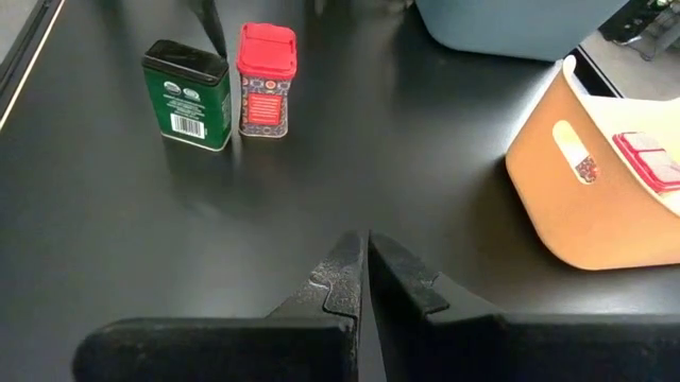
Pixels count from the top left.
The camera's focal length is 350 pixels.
Input: What's the distance to the jar at 264,82 from the camera position, in cm?
Output: 28.1 cm
Input: What's the distance from my viewpoint to the tin at 190,96, in cm?
Output: 26.7 cm
Input: Depth order question: does the point at 352,53 come after the point at 169,309 going away from the camera?
Output: yes
Input: Estimate depth: the point at 106,163. In cm, please.
Output: 28.4 cm
Input: Is it the point at 98,212 or the point at 392,66 that's closer to the camera?
Output: the point at 98,212
Input: Hey, which is nearer the camera, the point at 655,189 or the point at 404,107?
Output: the point at 655,189
